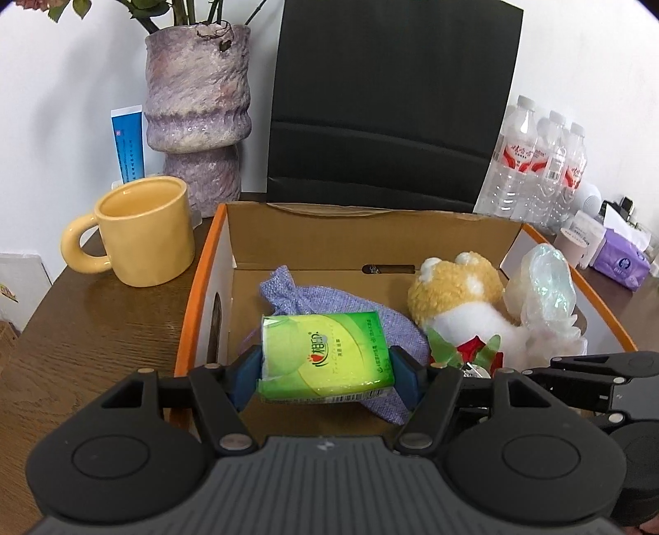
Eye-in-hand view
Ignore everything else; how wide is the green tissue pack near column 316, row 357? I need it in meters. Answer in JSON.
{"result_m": 0.062}
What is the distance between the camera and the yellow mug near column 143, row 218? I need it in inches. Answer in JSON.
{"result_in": 8.6}
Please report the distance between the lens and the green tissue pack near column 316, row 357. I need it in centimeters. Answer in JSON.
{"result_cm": 14.6}
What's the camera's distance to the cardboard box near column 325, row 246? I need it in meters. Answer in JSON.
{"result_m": 0.286}
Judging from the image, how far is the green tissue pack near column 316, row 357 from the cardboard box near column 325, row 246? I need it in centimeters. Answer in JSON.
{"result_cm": 15.5}
